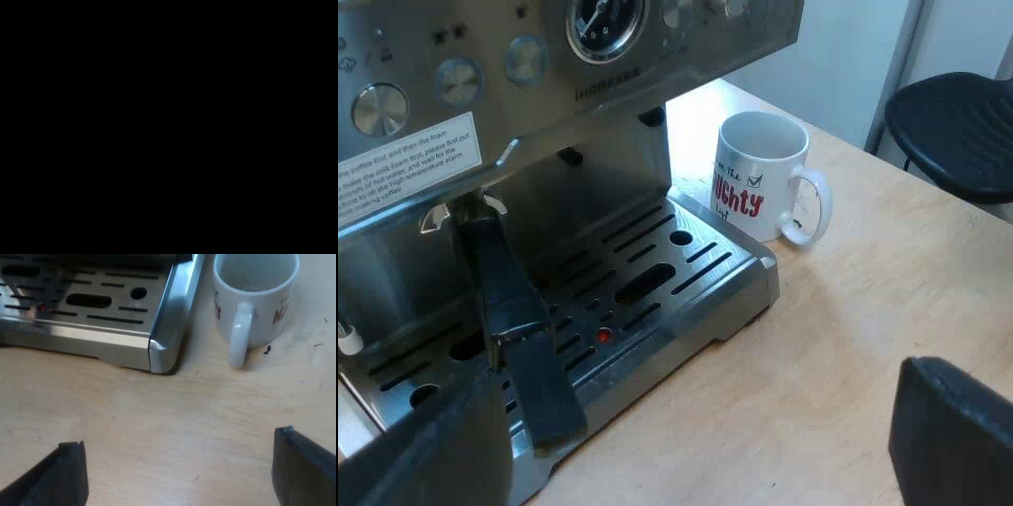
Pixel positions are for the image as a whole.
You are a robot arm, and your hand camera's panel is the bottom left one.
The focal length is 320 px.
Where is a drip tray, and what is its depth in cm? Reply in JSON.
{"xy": [79, 338], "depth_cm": 35.8}
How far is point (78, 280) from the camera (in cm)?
39.2
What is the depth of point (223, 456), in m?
0.331
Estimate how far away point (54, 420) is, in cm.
37.4
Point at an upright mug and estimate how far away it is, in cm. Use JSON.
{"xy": [257, 306], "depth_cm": 31.2}
